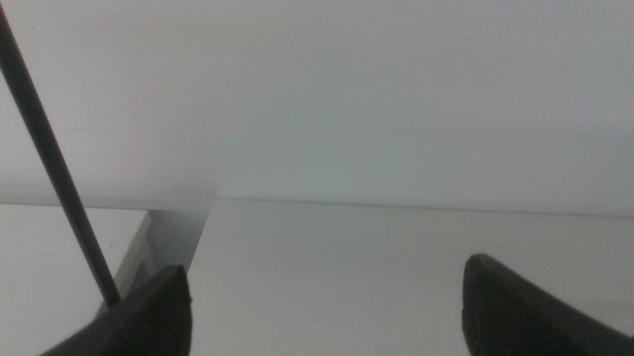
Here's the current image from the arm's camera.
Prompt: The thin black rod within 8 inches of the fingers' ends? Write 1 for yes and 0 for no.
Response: 0

